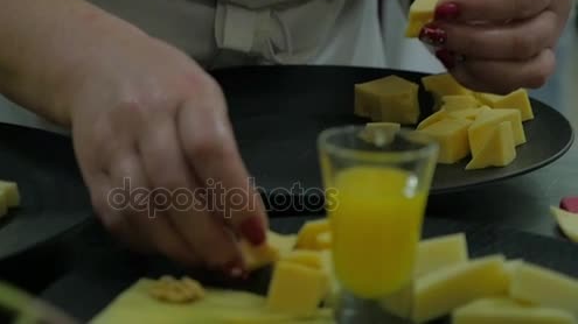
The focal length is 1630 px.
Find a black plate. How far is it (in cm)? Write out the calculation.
Position in the image: (328, 101)
Opposite edges: (230, 112), (566, 150)
Size in the image = sqrt((566 - 230)**2 + (150 - 112)**2) = 338 px
Real size ~ 27.0 cm
Depth = focal length * real size / size in the image = 1630 * 27.0 / 338 = 130.2 cm
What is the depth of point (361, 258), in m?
0.896
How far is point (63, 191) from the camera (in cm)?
110.3
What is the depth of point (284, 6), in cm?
138.5
